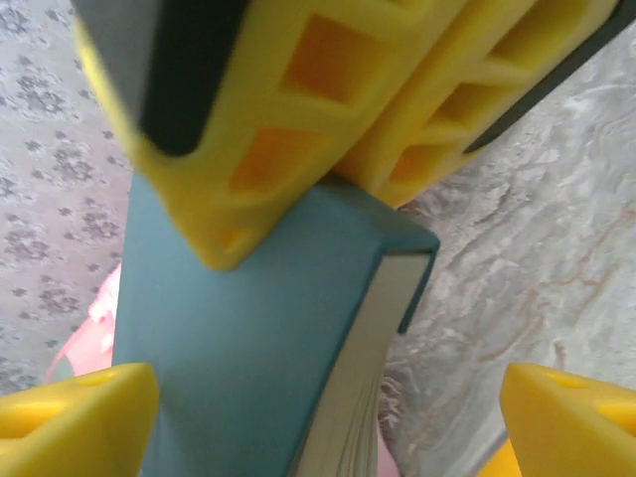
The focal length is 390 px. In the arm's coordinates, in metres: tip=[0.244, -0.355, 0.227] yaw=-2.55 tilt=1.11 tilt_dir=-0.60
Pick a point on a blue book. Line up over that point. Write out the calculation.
Blue book: pixel (265, 352)
Where the gripper would land: (328, 385)
Error right in the image ≈ 0.009 m, after correcting for the viewing angle (in raw pixels, the point is left of the landing spot)
Error up in the image ≈ 0.000 m
Image right, in the arm's axes = (cos(yaw), sin(yaw)) = (cos(-2.55), sin(-2.55)) = (-0.830, -0.558)
Image up, in the arm's axes = (-sin(yaw), cos(yaw)) = (0.558, -0.830)
Move = error right × image right + error up × image up = 0.009 × (-0.830, -0.558) + 0.000 × (0.558, -0.830) = (-0.007, -0.005) m
Target = tip + move = (0.244, -0.355) + (-0.007, -0.005) = (0.237, -0.360) m
Length of the move = √((-0.007)² + (-0.005)²) = 0.009 m
Lined up to begin with (within 0.02 m)? 0.009 < 0.02, so yes
